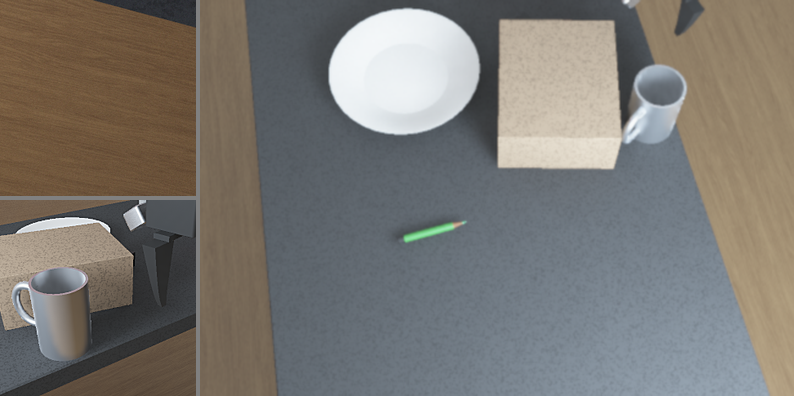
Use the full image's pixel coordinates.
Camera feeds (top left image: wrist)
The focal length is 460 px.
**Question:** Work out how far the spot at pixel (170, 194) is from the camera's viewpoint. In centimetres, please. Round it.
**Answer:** Looks like 106 cm.

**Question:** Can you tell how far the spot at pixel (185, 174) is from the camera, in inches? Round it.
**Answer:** Somewhere near 41 in.

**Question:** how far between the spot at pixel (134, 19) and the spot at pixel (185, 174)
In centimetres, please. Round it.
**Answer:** About 40 cm, straight-line.

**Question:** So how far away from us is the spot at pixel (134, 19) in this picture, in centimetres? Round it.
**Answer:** Close to 81 cm.

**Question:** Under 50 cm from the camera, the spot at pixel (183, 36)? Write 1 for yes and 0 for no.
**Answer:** 0

